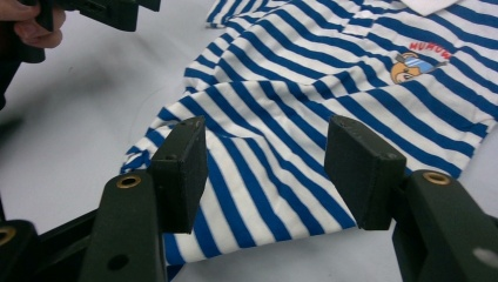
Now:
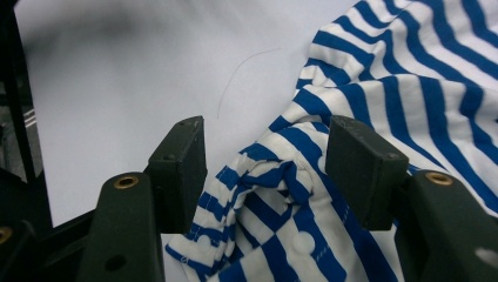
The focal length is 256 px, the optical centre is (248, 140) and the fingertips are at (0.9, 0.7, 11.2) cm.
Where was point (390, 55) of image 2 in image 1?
[231, 73]
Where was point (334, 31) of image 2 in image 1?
[194, 66]
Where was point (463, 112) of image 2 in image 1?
[270, 97]
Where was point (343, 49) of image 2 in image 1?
[197, 77]
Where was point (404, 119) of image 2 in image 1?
[235, 110]
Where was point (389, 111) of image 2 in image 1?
[221, 107]
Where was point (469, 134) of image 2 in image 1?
[280, 110]
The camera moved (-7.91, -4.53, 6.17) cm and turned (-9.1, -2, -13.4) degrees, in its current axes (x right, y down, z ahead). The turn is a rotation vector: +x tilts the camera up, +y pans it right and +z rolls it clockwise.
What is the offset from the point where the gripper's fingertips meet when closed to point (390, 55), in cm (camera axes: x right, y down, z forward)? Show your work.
Same point in image 1: (231, 73)
Lens distortion: small
Corrected for the turn = (231, 73) rotated by (9.1, 2, 13.4) degrees = (261, 26)
Disparity in x = 261 − 390 = -129 px
Pixels from centre = 261 − 248 = 13 px
Depth = (focal length × move right − pixels from centre × move ahead) ÷ disparity = (256 × (-7.91) − 13 × 6.17) ÷ (-129) = (-2024.96 − 80.21) ÷ (-129) = -2105.17 ÷ (-129) = 16.3 cm
Right of the camera = (x − centre x) × depth ÷ focal length = (390 − 248) × 16.3 ÷ 256 = 9.0 cm
Down from the camera = (y − centre y) × depth ÷ focal length = (55 − 140) × 16.3 ÷ 256 = -5.4 cm
From the fingertips = (right, down, depth) − fingertips = (9.0, -5.4, 16.3) − (0.9, 0.7, 11.2) = (8.1, -6.1, 5.1) cm
Between the fingers? no
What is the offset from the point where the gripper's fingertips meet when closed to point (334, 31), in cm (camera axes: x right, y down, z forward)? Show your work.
Same point in image 1: (194, 66)
Lens distortion: small
Corrected for the turn = (194, 66) rotated by (9.1, 2, 13.4) degrees = (225, 10)
Disparity in x = 225 − 334 = -109 px
Pixels from centre = 225 − 248 = -23 px
Depth = (focal length × move right − pixels from centre × move ahead) ÷ disparity = (256 × (-7.91) − (-23) × 6.17) ÷ (-109) = (-2024.96 − (-141.91)) ÷ (-109) = -1883.05 ÷ (-109) = 17.3 cm
Right of the camera = (x − centre x) × depth ÷ focal length = (334 − 248) × 17.3 ÷ 256 = 5.8 cm
Down from the camera = (y − centre y) × depth ÷ focal length = (31 − 140) × 17.3 ÷ 256 = -7.4 cm
From the fingertips = (right, down, depth) − fingertips = (5.8, -7.4, 17.3) − (0.9, 0.7, 11.2) = (4.9, -8.1, 6.1) cm
Between the fingers? no
